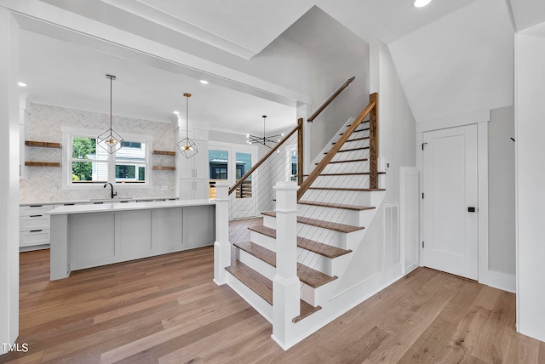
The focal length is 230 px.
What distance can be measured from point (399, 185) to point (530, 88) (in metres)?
1.43

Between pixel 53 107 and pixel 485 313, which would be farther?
pixel 53 107

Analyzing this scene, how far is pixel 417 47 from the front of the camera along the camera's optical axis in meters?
2.62

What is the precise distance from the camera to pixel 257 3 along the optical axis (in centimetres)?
203

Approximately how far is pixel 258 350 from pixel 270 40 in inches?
115

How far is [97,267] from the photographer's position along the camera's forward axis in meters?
3.29

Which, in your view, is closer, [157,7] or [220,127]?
[157,7]

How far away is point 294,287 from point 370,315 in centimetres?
94

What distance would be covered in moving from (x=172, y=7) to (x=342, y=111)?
10.1 ft

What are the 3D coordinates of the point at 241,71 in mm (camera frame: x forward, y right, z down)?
(2715, -370, -1324)

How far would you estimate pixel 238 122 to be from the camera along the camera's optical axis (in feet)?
21.6

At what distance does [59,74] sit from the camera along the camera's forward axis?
3619 millimetres

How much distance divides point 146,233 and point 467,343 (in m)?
4.09

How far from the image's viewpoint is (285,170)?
786 centimetres

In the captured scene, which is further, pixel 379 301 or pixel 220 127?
pixel 220 127

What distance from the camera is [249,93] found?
3.02 m

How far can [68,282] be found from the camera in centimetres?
281

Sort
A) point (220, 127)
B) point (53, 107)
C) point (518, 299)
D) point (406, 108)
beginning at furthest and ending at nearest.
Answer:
point (220, 127)
point (53, 107)
point (406, 108)
point (518, 299)

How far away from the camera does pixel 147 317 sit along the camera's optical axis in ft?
6.82

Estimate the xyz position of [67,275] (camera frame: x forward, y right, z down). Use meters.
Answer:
(2.97, -2.67, 1.23)

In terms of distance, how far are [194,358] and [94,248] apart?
267 cm

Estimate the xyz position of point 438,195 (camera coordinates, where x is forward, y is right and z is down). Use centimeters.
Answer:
(318, 232, 18)

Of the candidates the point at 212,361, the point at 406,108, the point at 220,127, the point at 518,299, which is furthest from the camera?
the point at 220,127
